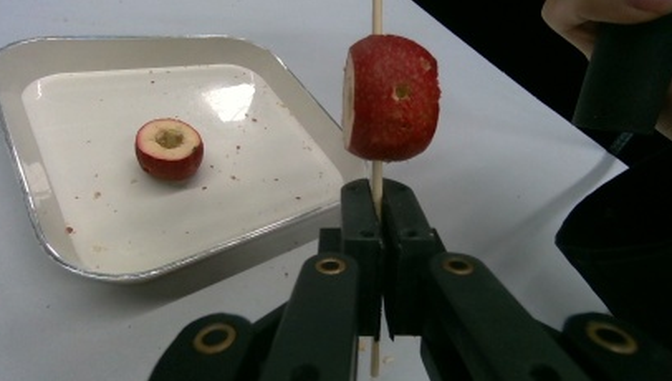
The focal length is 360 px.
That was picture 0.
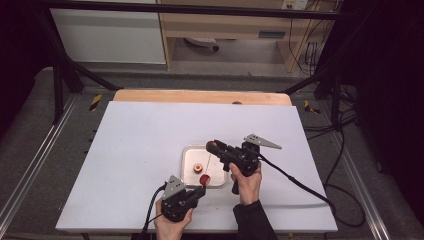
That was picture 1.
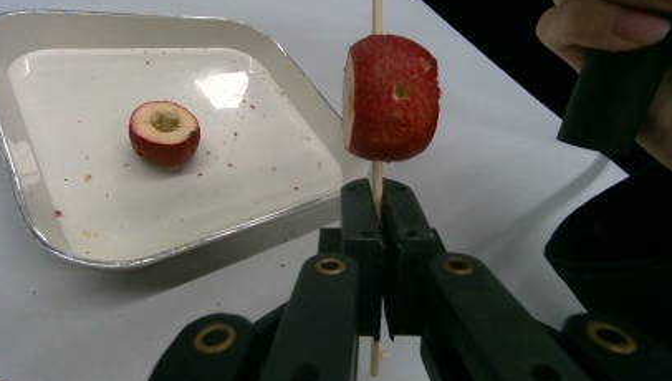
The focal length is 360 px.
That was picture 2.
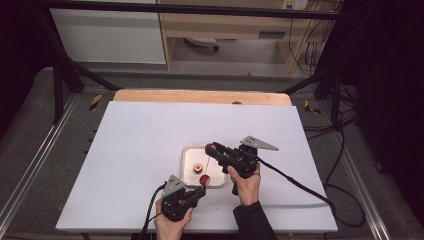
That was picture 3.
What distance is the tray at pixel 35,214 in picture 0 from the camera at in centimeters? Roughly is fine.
12 cm

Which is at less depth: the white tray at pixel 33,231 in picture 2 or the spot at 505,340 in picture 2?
The spot at 505,340 in picture 2

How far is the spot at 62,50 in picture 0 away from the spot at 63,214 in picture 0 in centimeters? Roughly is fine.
10 cm

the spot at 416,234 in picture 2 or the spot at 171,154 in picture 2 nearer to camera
The spot at 416,234 in picture 2

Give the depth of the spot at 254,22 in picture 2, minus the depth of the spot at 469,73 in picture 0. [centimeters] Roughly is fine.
-12 cm

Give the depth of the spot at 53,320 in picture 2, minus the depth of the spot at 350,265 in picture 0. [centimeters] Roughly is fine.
5 cm

